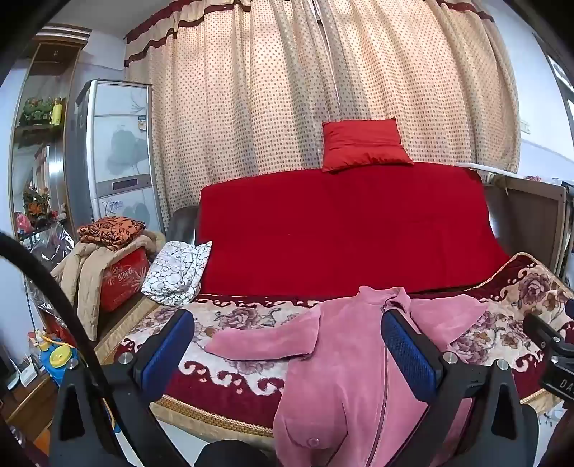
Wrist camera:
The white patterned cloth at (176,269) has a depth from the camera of 0.829 m.
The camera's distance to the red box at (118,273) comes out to 0.672 m.
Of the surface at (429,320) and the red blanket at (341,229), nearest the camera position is the surface at (429,320).
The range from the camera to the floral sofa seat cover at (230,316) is 0.683 m.
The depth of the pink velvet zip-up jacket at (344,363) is 0.404 m.
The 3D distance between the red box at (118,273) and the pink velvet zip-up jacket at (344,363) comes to 0.831 m.
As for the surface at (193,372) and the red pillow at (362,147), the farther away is the red pillow at (362,147).
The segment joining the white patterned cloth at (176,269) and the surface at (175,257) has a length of 0.103 m.
